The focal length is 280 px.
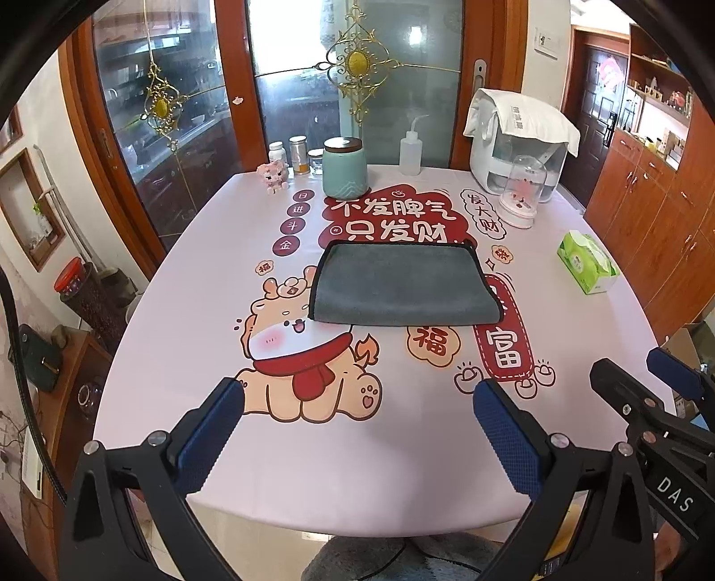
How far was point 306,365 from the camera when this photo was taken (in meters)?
0.37

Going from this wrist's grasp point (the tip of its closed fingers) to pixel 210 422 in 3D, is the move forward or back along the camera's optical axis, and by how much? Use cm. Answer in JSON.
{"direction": "back", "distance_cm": 5.1}

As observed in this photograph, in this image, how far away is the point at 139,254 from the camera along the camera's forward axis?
105.3cm

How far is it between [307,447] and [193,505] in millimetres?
184

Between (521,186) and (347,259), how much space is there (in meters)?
0.44

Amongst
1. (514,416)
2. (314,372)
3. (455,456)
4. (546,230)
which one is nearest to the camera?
(514,416)

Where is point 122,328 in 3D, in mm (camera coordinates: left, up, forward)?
(1319, -144, 1131)

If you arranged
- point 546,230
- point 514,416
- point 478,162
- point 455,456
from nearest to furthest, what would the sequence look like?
point 514,416
point 455,456
point 546,230
point 478,162

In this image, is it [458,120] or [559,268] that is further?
[458,120]

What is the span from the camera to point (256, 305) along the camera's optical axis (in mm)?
436

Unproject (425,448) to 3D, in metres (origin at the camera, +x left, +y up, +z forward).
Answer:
(-0.083, -0.175, 0.290)

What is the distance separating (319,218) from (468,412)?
480 mm

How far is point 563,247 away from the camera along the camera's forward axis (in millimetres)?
479

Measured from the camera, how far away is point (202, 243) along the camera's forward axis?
55.6cm

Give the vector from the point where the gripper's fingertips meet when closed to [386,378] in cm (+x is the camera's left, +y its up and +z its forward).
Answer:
(-4.1, -6.4, 22.1)

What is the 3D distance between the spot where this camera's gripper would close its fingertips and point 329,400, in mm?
225

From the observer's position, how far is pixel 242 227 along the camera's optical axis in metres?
0.58

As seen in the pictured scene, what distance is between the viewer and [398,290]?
0.43 metres

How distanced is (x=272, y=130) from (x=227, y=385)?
0.86 m

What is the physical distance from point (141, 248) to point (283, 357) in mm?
1241

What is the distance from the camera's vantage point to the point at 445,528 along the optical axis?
224 mm

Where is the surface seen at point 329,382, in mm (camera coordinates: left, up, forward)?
(35, -104, 351)

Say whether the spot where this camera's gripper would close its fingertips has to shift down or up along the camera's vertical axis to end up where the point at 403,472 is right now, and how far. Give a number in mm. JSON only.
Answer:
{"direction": "down", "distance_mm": 162}

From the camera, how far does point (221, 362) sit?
36.9 cm

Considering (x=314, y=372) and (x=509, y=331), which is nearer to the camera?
(x=314, y=372)

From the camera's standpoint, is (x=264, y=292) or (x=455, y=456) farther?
(x=264, y=292)

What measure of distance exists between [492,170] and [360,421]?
0.66m
